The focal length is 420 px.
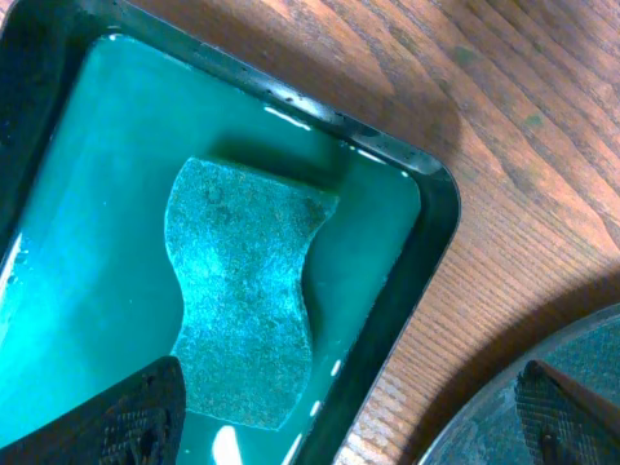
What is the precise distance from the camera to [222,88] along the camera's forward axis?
0.200 meters

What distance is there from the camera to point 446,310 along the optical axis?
216 mm

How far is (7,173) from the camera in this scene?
0.190 metres

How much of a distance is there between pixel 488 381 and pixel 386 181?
4.89 inches

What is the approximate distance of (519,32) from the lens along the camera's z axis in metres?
0.196

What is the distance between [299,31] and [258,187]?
0.264 ft

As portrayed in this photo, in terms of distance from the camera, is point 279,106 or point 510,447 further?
point 510,447

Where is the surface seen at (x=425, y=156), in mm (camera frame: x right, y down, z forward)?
(47, -31, 166)

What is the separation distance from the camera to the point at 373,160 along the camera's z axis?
0.663 feet

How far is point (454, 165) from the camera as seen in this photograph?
0.675 ft

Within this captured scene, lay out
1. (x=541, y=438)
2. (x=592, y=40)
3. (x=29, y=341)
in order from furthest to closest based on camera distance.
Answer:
1. (x=29, y=341)
2. (x=592, y=40)
3. (x=541, y=438)

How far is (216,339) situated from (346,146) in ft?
0.352

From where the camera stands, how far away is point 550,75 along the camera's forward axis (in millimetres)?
198

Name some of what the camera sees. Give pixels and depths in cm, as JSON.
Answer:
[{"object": "green sponge", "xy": [246, 304], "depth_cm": 18.9}]

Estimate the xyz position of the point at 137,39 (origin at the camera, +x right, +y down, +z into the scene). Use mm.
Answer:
(-77, -87, 195)

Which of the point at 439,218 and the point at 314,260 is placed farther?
the point at 314,260

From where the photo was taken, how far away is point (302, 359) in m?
0.196

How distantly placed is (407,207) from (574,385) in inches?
5.39
